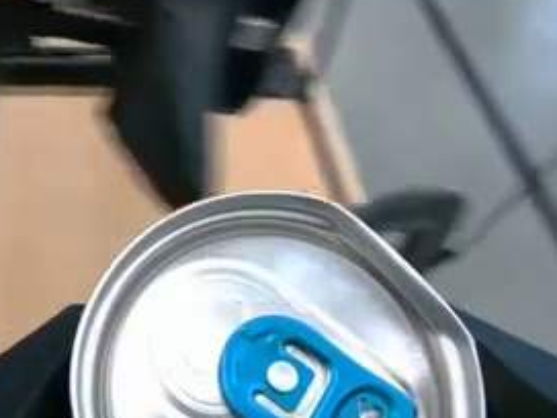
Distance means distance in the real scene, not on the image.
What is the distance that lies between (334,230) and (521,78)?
2.216m

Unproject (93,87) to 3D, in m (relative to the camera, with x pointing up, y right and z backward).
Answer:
(0.087, -0.133, -0.463)

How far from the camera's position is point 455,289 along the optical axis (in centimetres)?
154.0

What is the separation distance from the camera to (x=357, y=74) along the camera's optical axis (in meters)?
1.975

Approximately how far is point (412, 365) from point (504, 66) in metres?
2.238

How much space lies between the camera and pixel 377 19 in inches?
86.22

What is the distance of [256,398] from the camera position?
8.3 cm

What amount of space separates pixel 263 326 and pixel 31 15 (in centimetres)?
12.6

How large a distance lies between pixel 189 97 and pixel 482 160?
1.808m

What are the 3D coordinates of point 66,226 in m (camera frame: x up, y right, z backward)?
(-0.009, -0.110, -0.334)

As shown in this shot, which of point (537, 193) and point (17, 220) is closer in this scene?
point (17, 220)

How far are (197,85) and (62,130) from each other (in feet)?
0.860

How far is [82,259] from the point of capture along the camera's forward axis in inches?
12.75

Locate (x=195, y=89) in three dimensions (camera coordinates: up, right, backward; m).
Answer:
(0.025, -0.017, -0.136)

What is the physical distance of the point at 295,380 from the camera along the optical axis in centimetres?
8.5

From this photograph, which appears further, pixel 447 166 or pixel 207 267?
pixel 447 166

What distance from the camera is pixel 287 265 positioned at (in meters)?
0.093

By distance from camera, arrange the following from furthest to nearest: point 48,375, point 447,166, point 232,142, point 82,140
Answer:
point 447,166 → point 232,142 → point 82,140 → point 48,375

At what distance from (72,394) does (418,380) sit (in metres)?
0.044

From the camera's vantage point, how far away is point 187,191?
0.428 ft

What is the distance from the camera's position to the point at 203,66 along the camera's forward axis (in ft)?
0.460

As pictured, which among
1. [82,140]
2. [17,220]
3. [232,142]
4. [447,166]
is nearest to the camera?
[17,220]
